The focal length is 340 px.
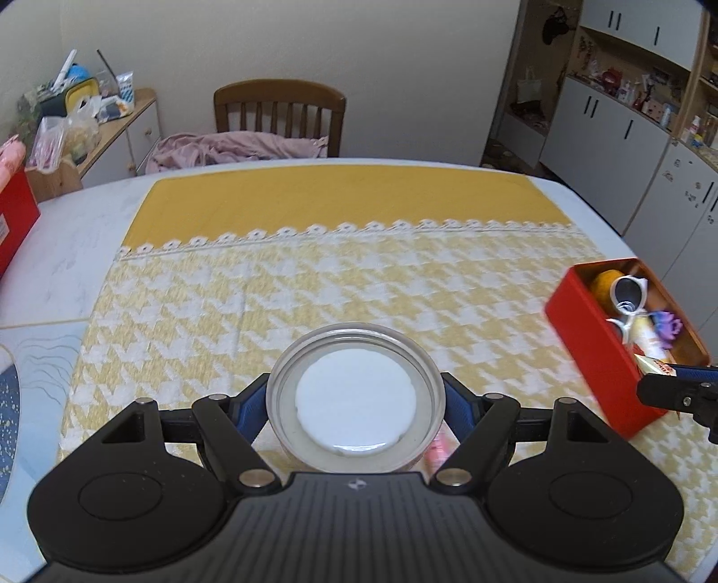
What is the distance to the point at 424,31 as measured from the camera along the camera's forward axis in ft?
2.890

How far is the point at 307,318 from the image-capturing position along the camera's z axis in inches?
11.91

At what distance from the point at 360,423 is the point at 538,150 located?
2960mm

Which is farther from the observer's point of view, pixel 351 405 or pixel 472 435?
pixel 351 405

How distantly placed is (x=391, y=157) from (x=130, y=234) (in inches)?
43.36

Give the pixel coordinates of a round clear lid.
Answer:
(357, 395)

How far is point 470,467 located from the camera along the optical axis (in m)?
0.062

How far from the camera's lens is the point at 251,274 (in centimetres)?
33.1

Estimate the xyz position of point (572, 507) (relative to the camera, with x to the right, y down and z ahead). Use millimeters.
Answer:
(40, 38, 43)

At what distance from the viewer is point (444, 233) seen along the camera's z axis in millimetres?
413

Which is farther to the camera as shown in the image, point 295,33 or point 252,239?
point 295,33

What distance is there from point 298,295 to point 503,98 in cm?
318.4

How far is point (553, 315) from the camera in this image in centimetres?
32.3

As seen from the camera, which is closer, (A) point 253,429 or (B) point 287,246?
(A) point 253,429

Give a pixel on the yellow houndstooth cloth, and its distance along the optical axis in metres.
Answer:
[314, 287], 0.329 metres

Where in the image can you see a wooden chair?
(280, 91)

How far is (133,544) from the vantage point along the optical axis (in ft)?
0.113

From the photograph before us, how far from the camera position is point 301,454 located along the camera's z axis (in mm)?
117

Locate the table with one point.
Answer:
(67, 251)

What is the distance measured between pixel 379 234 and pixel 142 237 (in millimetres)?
300

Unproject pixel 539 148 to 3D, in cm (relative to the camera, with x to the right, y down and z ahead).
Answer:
(152.2, -125.9, 230.1)
